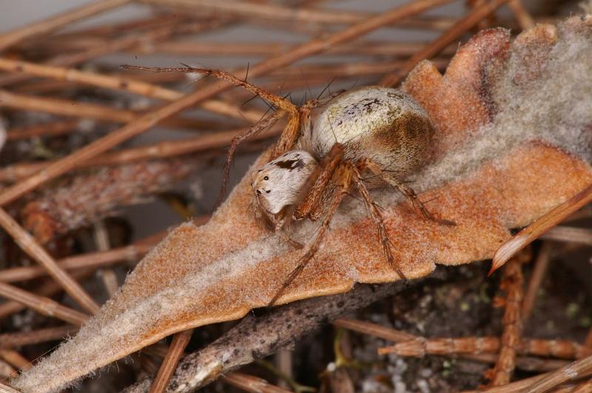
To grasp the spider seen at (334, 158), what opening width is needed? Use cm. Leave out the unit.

1.1

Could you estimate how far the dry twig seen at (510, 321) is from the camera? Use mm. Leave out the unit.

56

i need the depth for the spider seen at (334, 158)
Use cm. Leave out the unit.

5.0

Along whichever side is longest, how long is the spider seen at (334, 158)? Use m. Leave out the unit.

0.017

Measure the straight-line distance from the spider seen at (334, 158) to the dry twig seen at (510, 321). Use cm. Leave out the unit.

1.5

